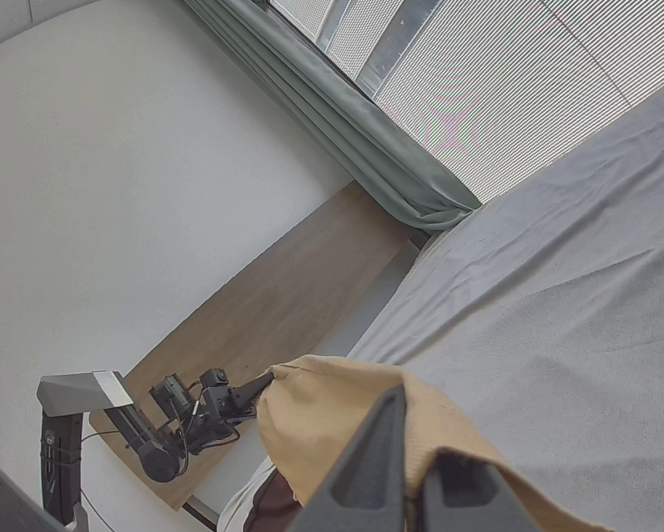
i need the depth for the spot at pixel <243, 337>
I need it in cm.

107.3 cm.

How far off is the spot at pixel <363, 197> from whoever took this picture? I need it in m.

1.435 m.

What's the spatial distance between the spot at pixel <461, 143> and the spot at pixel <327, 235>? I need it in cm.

68.6 cm.

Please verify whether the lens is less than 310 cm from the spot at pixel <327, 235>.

Yes.

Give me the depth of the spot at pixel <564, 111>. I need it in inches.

30.2 in.

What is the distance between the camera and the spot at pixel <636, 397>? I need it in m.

0.177 m.

